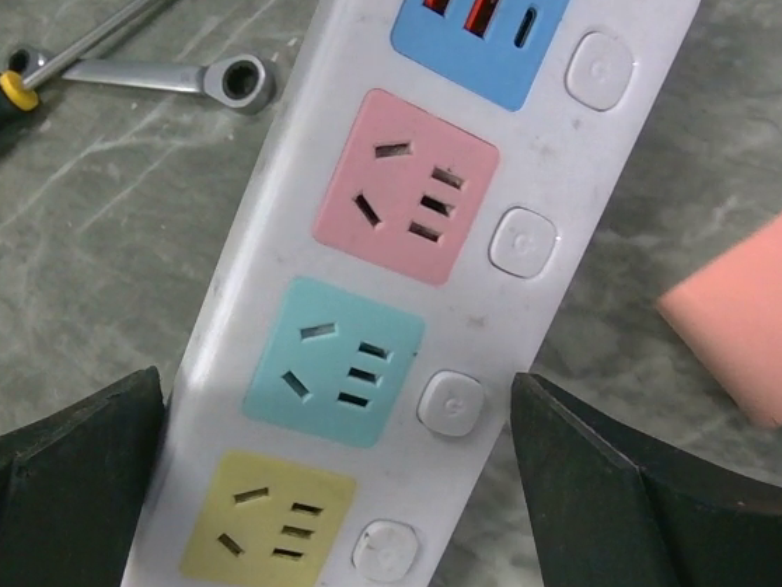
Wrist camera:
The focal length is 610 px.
To swap the places of the pink socket block located at (415, 168) and the peach adapter, which way in the image must the peach adapter move, right or left?
left
Making a two-panel strip of the pink socket block located at (415, 168) and the peach adapter arranged as they are in the photo, which panel goes on the right, the peach adapter or the pink socket block located at (415, 168)?
the peach adapter
